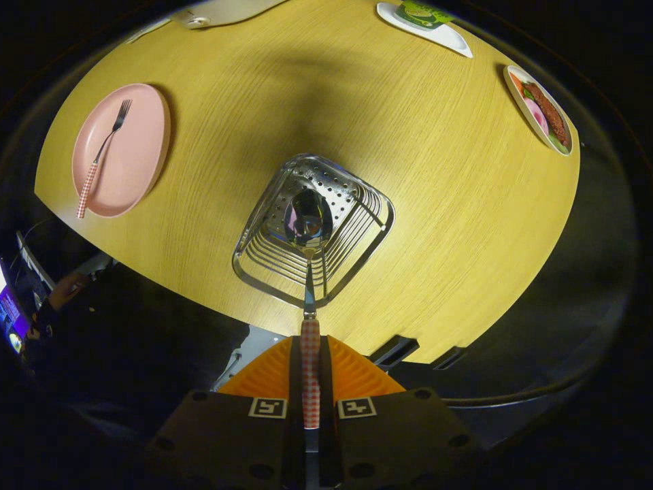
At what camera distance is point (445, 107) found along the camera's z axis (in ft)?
0.56

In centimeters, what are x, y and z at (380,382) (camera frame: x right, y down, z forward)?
(2.6, 7.2, 8.1)

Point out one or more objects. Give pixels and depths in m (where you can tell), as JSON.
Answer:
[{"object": "pink plate", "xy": [137, 170], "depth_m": 0.182}, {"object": "round wooden table", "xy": [430, 204], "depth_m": 0.224}, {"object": "white dish", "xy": [440, 34]}, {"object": "wire cutlery holder", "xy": [348, 262]}, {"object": "spoon", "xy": [308, 224]}, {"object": "fork", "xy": [105, 146]}]

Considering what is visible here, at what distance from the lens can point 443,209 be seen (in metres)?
0.23

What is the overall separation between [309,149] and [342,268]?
152 millimetres

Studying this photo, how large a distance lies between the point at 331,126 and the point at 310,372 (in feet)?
0.75

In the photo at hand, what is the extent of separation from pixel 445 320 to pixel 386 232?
0.22 m

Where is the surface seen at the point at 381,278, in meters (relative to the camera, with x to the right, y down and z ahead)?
(0.067, 0.046, 0.264)

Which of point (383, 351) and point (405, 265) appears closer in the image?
point (405, 265)

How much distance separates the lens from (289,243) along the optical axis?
23.7cm

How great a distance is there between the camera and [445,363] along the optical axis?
1.149 feet

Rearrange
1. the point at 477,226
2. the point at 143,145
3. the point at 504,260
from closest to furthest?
1. the point at 143,145
2. the point at 477,226
3. the point at 504,260

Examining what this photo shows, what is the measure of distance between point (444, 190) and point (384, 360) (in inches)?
12.26

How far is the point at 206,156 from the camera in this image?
191 mm

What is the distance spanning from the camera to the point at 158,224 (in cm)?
22.0

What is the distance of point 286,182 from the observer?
203mm

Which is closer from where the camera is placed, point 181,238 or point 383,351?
point 181,238

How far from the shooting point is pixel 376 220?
22.4cm
